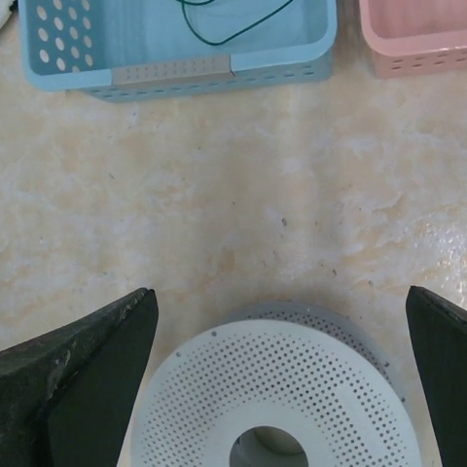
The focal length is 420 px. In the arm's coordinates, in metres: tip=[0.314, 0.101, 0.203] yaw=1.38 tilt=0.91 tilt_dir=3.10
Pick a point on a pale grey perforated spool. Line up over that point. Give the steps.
Pale grey perforated spool: at (262, 374)
Spot straight below the gripper: (328, 268)
Offset right in the picture ~ -0.038 m
Offset up in the picture ~ -0.066 m
Picture right, in the arm's axes = (cos(yaw), sin(yaw)) = (cos(1.38), sin(1.38)) = (0.190, 0.982)
Picture up, in the arm's axes = (-sin(yaw), cos(yaw)) = (-0.982, 0.190)
Move = offset right * picture right + offset up * picture up = -0.038 * (0.190, 0.982) + (-0.066) * (-0.982, 0.190) = (0.058, -0.050) m
New position = tip + move = (0.314, 0.101) + (0.058, -0.050) = (0.372, 0.051) m
Distance to move = sqrt(0.058**2 + (-0.050)**2) = 0.077 m
Lined up before the move (within 0.02 m)? 0.077 >= 0.02, so no
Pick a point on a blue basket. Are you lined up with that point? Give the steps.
Blue basket: at (115, 49)
Spot straight below the gripper: (328, 268)
Offset right in the picture ~ -0.180 m
Offset up in the picture ~ 0.183 m
Picture right, in the arm's axes = (cos(yaw), sin(yaw)) = (cos(1.38), sin(1.38)) = (0.190, 0.982)
Picture up, in the arm's axes = (-sin(yaw), cos(yaw)) = (-0.982, 0.190)
Move = offset right * picture right + offset up * picture up = -0.180 * (0.190, 0.982) + 0.183 * (-0.982, 0.190) = (-0.214, -0.142) m
New position = tip + move = (0.314, 0.101) + (-0.214, -0.142) = (0.100, -0.041) m
Distance to move = sqrt((-0.214)**2 + (-0.142)**2) = 0.257 m
Lined up (within 0.02 m)? 0.257 >= 0.02, so no
